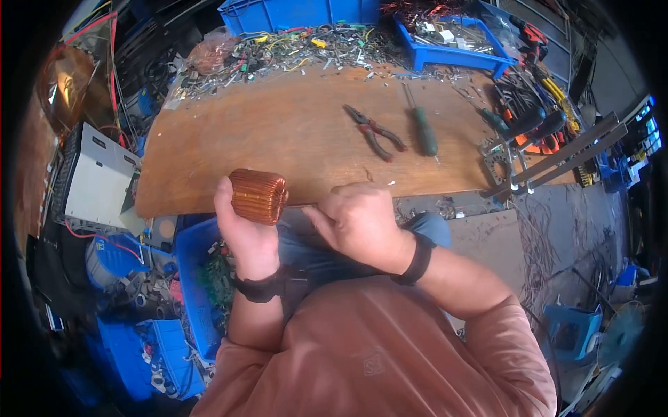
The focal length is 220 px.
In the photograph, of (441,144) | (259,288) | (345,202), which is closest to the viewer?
(345,202)

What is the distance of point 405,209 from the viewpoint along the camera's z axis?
110.7cm

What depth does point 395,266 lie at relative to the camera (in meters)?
0.233

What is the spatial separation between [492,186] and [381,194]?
0.973 feet

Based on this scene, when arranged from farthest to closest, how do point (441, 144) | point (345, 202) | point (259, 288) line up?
point (441, 144) → point (259, 288) → point (345, 202)

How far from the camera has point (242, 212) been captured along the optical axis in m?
0.225

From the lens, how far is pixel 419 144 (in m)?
0.391

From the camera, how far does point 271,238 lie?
256 millimetres

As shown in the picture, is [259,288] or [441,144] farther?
[441,144]

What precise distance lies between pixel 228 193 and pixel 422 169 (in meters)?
0.332

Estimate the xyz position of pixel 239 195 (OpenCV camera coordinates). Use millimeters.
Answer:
(-113, -9, 223)

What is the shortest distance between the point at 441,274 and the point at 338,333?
15.0 centimetres

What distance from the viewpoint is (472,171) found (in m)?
0.378

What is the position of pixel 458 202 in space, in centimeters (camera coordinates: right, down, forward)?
(65.0, -0.5, 105.7)

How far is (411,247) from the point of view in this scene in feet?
0.784

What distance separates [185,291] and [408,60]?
1.170m

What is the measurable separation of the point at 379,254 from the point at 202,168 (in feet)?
1.448

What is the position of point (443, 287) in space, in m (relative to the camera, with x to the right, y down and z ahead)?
(0.128, 0.104, 0.229)

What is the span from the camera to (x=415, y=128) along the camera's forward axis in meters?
0.398

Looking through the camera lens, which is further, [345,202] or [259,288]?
[259,288]

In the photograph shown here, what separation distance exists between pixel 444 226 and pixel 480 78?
0.458 m

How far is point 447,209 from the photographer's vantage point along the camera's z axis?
41.63 inches
